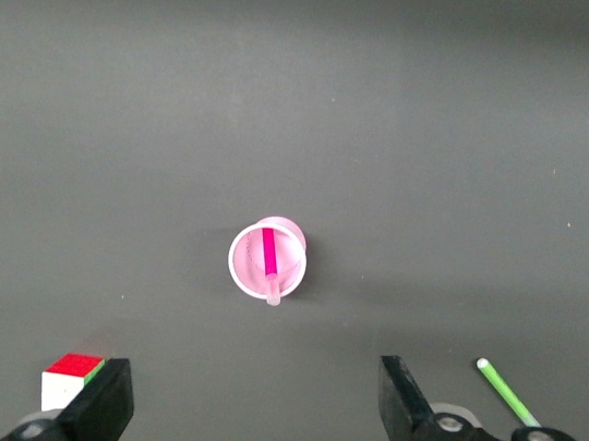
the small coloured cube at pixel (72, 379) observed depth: 56 cm.
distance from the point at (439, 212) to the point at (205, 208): 31 cm.
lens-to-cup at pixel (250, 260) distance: 57 cm.
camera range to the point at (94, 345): 62 cm.
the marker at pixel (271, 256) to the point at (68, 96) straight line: 36 cm.
